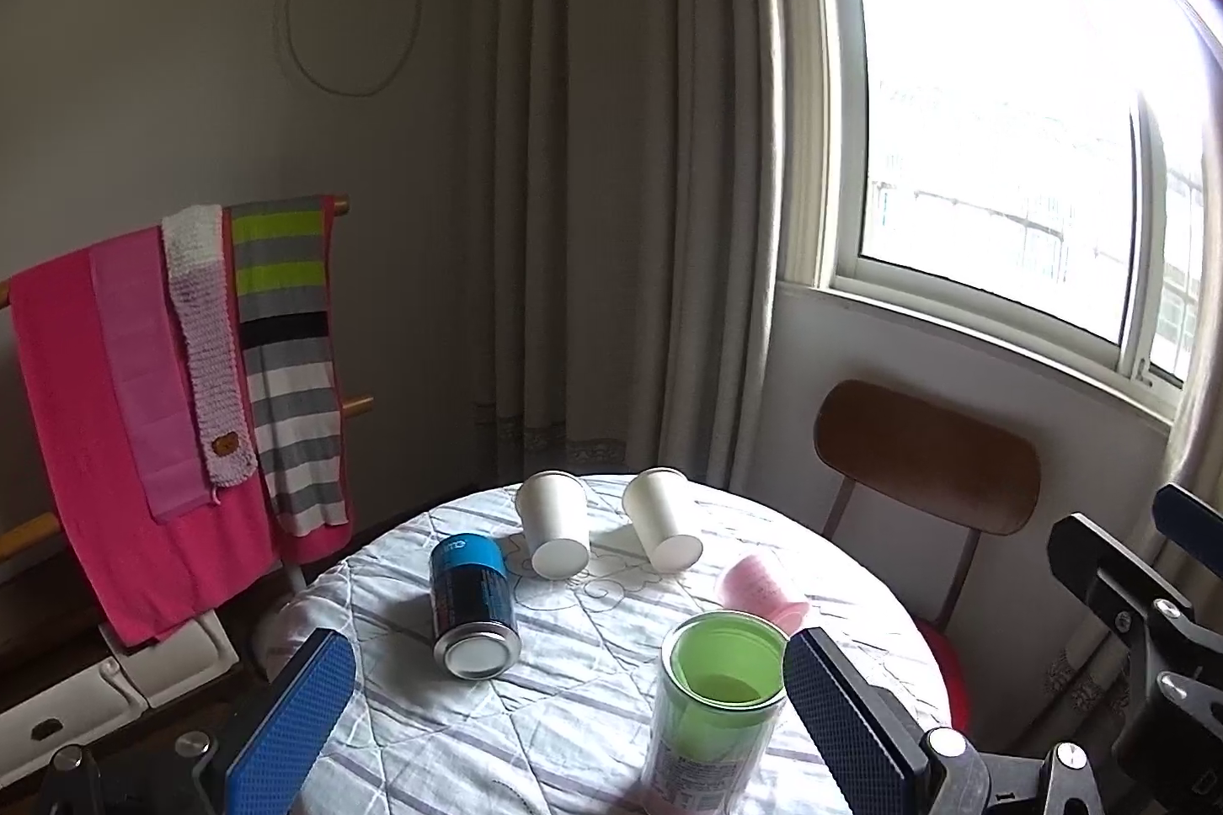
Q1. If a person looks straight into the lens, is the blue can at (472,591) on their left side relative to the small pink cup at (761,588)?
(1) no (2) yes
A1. 1

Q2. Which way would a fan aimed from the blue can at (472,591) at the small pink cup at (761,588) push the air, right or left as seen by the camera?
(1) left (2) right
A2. 2

